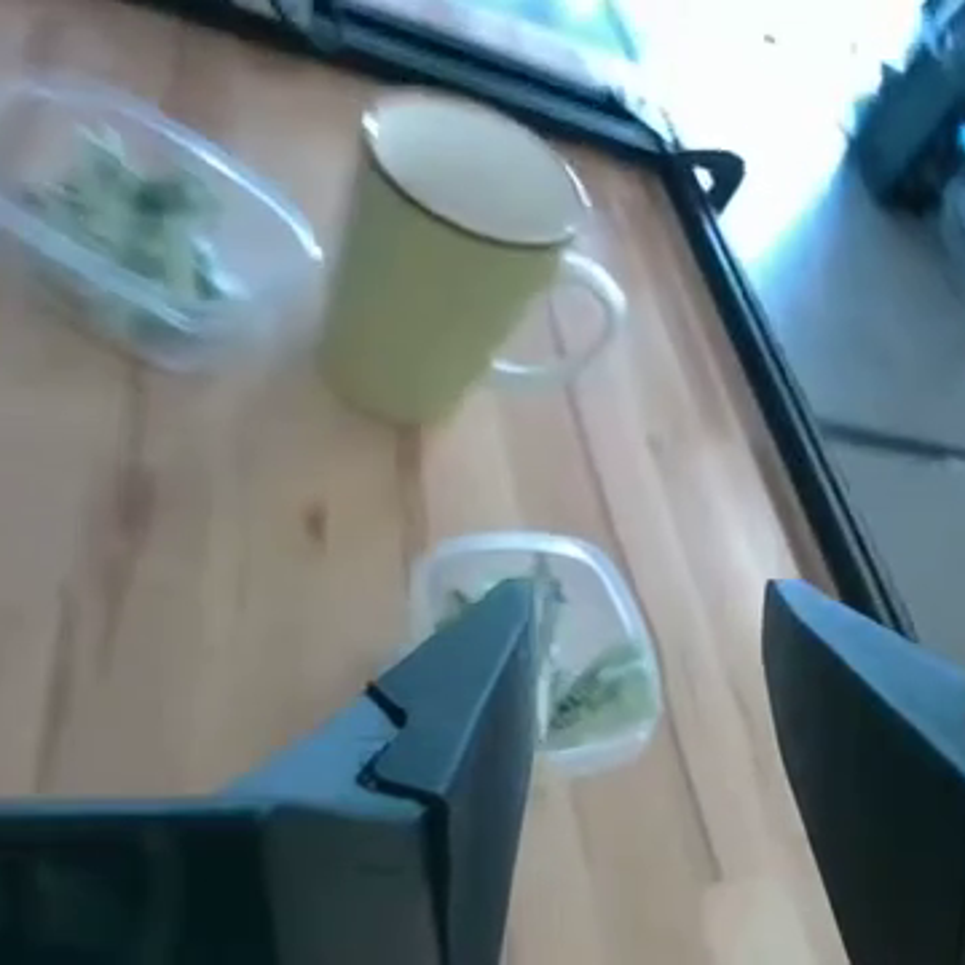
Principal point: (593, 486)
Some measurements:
Could you work out the 3D offset from the gripper's fingertips to the cup? Three numbers please, in cm, along the camera axes: x right, y up, z backward. -> (-5.6, 12.8, -23.2)
